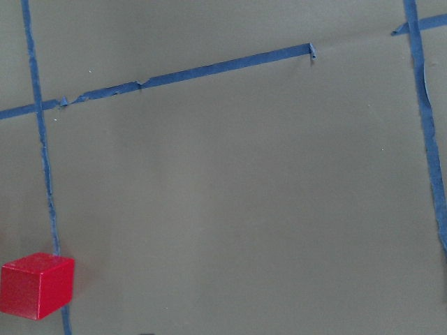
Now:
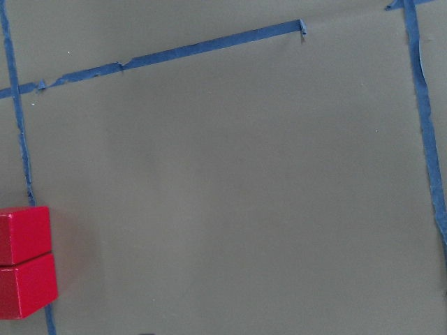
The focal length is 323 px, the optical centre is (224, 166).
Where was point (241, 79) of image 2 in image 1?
[253, 98]
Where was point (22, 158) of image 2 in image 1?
[44, 170]
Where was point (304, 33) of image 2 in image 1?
[314, 56]
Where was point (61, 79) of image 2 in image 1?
[82, 96]
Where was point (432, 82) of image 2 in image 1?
[436, 103]
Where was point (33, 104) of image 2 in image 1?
[55, 119]
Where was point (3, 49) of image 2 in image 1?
[27, 68]
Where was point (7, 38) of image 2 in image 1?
[32, 57]
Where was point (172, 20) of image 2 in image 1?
[188, 42]
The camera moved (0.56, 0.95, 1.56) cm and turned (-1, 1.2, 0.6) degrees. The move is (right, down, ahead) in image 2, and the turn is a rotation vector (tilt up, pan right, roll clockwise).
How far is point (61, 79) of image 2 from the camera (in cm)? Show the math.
Same point in image 1: (82, 96)
Lens distortion: small
Corrected for the turn = (82, 96) rotated by (1, -1.2, -0.6) degrees = (73, 91)
Parallax in x = 73 - 61 = 12 px
Pixels from centre = 73 - 224 = -151 px
Depth = (focal length * move right - pixels from centre * move ahead) / parallax = (323 * 0.56 - (-151) * 1.56) / 12 = (180.88 - (-235.56)) / 12 = 416.44 / 12 = 34.7 cm
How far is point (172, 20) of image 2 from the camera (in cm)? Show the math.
Same point in image 1: (188, 42)
Lens distortion: small
Corrected for the turn = (188, 42) rotated by (1, -1.2, -0.6) degrees = (180, 36)
Parallax in y = 36 - 20 = 16 px
Pixels from centre = 36 - 166 = -130 px
Depth = (focal length * move down - pixels from centre * move ahead) / parallax = (323 * 0.95 - (-130) * 1.56) / 16 = (306.85 - (-202.8)) / 16 = 509.65 / 16 = 31.9 cm
